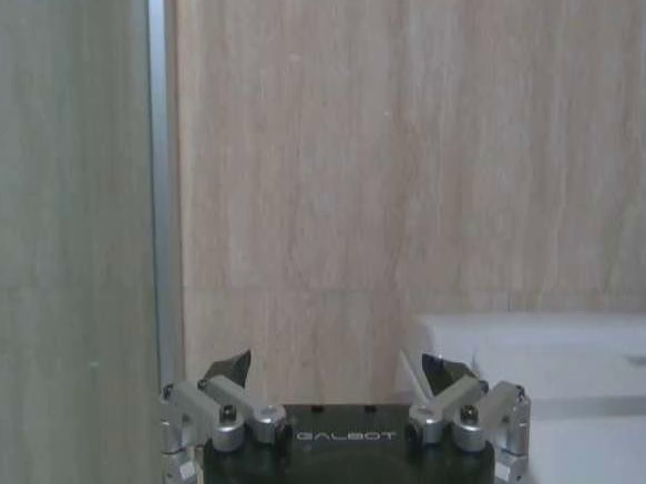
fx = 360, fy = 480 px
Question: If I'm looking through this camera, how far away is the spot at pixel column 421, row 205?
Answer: about 606 mm

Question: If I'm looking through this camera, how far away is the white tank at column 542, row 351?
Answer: about 398 mm

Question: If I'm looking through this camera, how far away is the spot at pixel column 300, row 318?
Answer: about 605 mm

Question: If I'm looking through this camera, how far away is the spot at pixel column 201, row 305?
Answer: about 595 mm

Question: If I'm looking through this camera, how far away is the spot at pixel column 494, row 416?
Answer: about 128 mm

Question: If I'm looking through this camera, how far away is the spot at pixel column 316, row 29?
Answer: about 574 mm

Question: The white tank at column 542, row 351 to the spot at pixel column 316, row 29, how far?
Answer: about 469 mm

